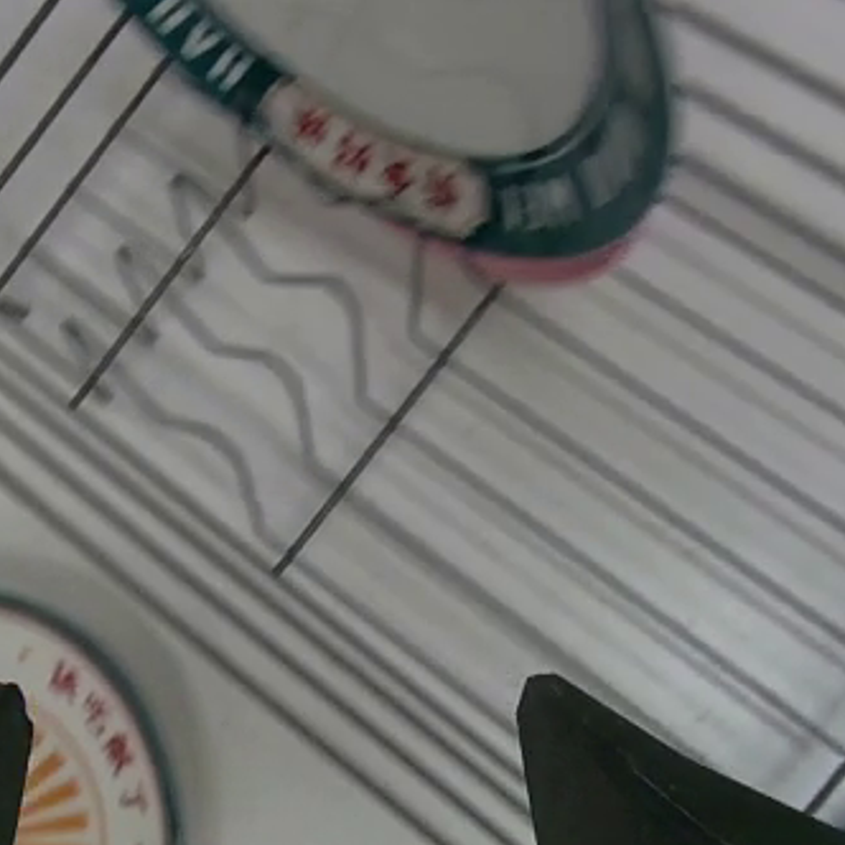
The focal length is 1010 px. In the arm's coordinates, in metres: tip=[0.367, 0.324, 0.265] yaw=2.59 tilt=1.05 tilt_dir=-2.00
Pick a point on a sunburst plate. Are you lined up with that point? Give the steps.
Sunburst plate: pixel (69, 838)
Where the gripper would land if lowered straight down: (431, 719)
Offset right in the image ≈ -0.142 m
Offset up in the image ≈ -0.044 m
Image right, in the arm's axes = (cos(yaw), sin(yaw)) = (cos(2.59), sin(2.59)) = (-0.852, 0.524)
Image up, in the arm's axes = (-sin(yaw), cos(yaw)) = (-0.524, -0.852)
Move = offset right × image right + offset up × image up = -0.142 × (-0.852, 0.524) + (-0.044) × (-0.524, -0.852) = (0.144, -0.037) m
Goal = tip + move = (0.367, 0.324) + (0.144, -0.037) = (0.511, 0.287) m
Distance to move = √(0.144² + (-0.037)²) = 0.149 m
Lined up (within 0.02 m)? 0.149 ≥ 0.02, so no
